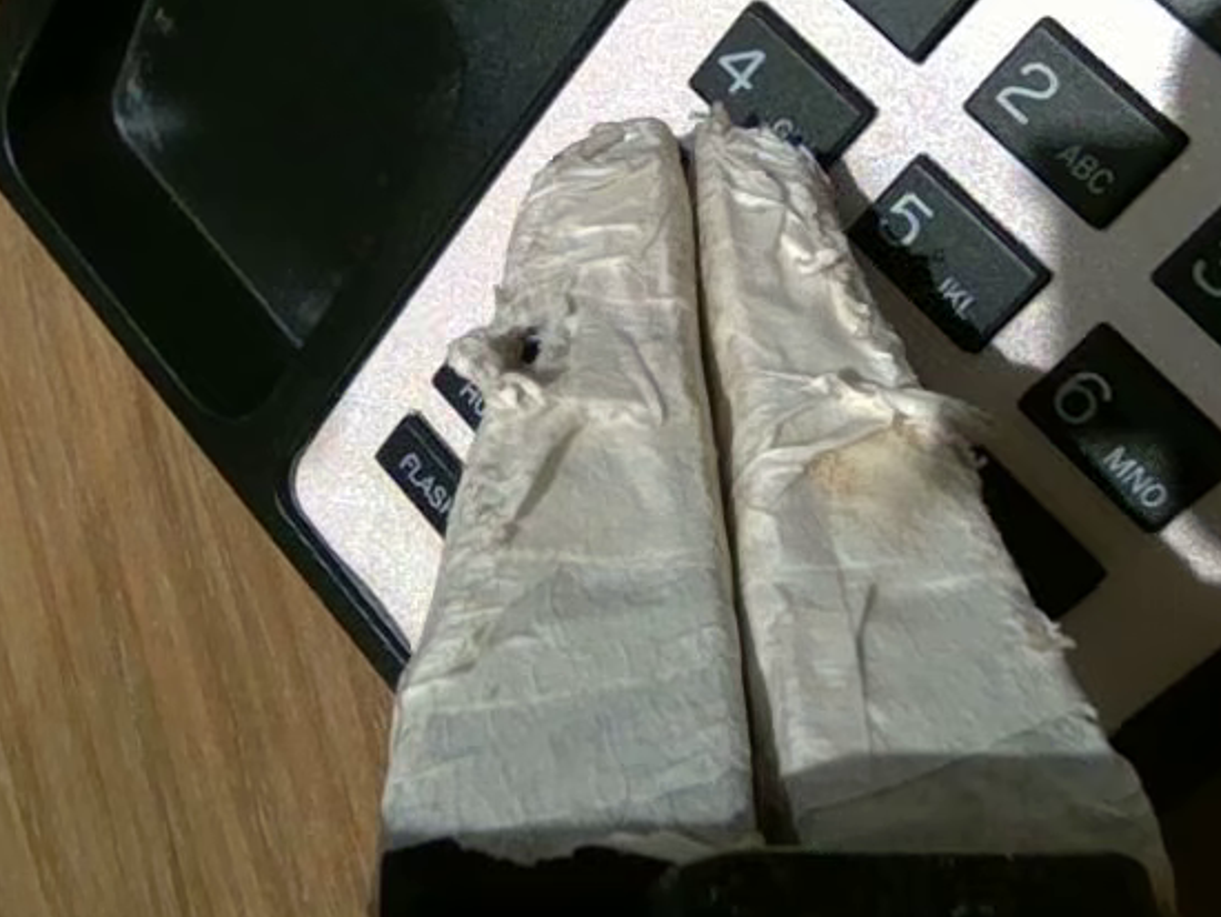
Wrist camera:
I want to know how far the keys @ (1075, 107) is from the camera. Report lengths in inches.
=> Measured from the camera, the keys @ (1075, 107) is 4.5 inches away.
